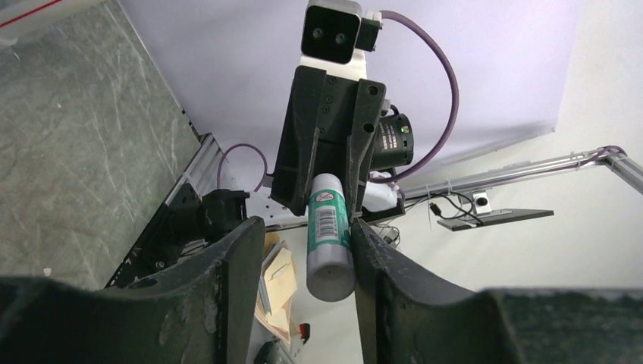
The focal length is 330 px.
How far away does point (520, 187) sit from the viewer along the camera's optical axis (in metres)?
1.10

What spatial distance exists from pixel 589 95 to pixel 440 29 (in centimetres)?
48.2

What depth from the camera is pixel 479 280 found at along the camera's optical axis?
1448 mm

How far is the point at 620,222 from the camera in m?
1.20

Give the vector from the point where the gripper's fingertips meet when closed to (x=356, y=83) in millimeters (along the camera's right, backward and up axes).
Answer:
(32, -93, 92)

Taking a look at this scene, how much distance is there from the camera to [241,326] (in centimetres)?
10.0

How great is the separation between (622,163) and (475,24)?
461mm

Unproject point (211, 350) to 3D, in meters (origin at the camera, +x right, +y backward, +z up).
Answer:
(-0.025, -0.073, -0.038)

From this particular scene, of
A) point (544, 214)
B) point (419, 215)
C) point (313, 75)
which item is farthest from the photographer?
point (419, 215)

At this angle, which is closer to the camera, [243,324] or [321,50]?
[243,324]

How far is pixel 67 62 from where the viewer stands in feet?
1.52

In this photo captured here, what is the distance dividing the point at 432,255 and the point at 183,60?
113.1cm

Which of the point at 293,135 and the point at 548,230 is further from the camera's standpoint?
the point at 548,230

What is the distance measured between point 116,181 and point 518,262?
1.48 m

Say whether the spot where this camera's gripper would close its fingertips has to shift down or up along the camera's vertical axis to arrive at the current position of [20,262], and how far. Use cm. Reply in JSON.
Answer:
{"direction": "down", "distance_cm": 6.8}

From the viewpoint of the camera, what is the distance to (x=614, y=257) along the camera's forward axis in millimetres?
1338

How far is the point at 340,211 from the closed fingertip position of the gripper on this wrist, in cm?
1.8

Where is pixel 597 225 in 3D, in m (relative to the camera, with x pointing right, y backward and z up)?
(1.041, -1.219, -0.156)

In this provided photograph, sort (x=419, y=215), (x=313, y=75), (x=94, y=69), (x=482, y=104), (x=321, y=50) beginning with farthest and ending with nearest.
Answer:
(x=419, y=215) → (x=482, y=104) → (x=94, y=69) → (x=321, y=50) → (x=313, y=75)

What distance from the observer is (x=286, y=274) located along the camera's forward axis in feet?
3.38

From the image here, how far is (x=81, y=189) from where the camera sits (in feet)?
1.44

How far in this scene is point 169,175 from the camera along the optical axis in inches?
24.63

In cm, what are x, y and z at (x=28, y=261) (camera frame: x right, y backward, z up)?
(-32.3, -35.7, -8.5)

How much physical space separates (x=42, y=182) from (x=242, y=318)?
0.43 meters

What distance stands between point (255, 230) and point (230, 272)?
3.5 cm

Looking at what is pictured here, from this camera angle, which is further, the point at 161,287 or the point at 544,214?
the point at 544,214

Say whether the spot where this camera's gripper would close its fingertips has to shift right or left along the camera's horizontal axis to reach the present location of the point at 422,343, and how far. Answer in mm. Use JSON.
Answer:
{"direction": "right", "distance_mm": 23}
